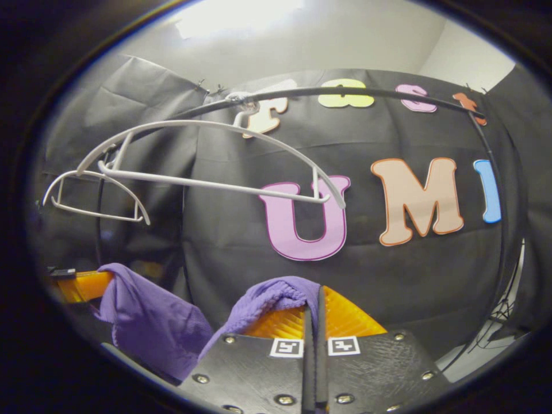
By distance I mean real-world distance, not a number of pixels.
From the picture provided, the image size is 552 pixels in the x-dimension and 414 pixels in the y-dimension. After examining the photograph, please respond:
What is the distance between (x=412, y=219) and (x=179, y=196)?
0.803m

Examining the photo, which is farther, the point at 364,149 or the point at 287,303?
the point at 364,149

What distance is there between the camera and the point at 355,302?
464mm

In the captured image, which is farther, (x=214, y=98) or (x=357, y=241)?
(x=214, y=98)

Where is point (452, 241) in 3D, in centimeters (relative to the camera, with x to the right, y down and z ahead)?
(56.6, 12.9, 38.4)

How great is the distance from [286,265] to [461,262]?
61.5cm

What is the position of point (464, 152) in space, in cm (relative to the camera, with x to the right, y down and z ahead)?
(70.5, -26.1, 39.9)

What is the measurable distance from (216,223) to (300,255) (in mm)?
306

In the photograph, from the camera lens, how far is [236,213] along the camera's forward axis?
0.612 metres

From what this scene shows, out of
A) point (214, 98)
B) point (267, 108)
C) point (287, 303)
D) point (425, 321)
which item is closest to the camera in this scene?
point (287, 303)

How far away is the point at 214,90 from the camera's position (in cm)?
87.0

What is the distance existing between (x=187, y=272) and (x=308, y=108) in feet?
2.768

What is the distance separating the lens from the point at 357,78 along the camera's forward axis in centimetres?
63.2

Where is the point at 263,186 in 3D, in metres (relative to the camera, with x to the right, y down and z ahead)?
(-0.044, -0.079, 0.630)

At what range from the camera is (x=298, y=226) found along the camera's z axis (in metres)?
0.581

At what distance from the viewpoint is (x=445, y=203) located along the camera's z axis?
0.408m

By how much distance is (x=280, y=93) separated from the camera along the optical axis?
0.239 m

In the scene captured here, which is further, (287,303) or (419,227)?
(419,227)

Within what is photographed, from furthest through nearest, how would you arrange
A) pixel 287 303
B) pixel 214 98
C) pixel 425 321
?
1. pixel 214 98
2. pixel 425 321
3. pixel 287 303

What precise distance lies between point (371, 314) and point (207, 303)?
56.0 cm

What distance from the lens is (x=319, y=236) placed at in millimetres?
548

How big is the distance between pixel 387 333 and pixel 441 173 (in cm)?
64.7

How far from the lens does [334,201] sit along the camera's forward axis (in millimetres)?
538
